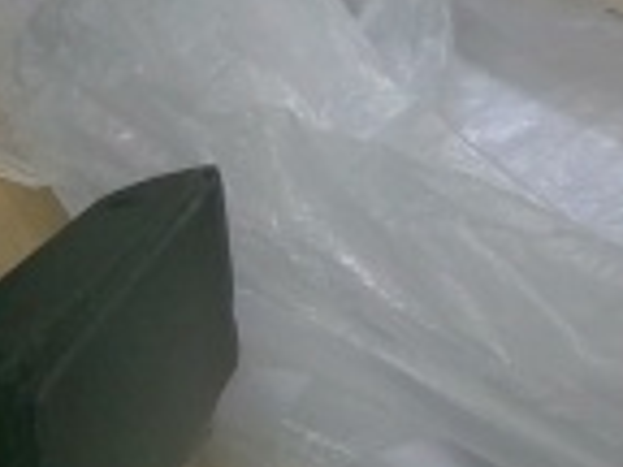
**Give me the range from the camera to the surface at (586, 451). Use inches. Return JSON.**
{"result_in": 6.9}

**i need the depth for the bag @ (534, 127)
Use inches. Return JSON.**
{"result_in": 9.0}

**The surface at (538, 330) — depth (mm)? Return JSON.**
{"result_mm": 194}

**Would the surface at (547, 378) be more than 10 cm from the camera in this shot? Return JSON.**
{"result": true}

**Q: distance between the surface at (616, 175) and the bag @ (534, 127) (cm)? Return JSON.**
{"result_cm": 2.6}

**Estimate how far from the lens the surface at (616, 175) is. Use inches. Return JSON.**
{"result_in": 8.4}

